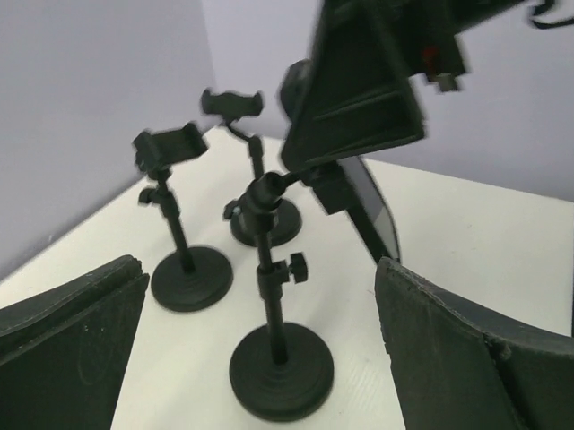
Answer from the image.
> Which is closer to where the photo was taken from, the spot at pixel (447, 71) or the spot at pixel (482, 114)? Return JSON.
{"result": "spot at pixel (447, 71)"}
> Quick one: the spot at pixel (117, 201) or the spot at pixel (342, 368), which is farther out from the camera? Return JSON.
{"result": "spot at pixel (117, 201)"}
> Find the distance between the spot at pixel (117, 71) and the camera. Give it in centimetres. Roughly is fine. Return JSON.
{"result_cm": 65}
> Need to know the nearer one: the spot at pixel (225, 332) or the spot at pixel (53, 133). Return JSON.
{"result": "spot at pixel (225, 332)"}
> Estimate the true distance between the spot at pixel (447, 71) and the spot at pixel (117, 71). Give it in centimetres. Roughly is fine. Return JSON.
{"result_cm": 62}
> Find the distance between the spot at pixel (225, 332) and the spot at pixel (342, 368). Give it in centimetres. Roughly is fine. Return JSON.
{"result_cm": 14}
